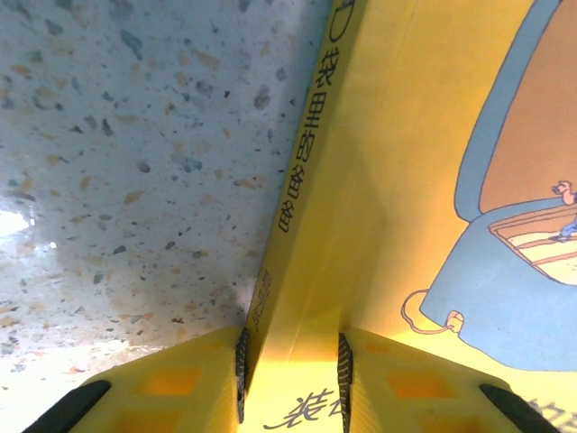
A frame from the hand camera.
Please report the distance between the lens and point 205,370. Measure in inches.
2.7

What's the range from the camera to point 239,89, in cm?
6.4

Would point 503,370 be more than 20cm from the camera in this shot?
No.

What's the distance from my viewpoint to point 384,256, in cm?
8.0

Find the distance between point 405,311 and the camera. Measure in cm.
9.1

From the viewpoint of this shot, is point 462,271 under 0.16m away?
Yes.

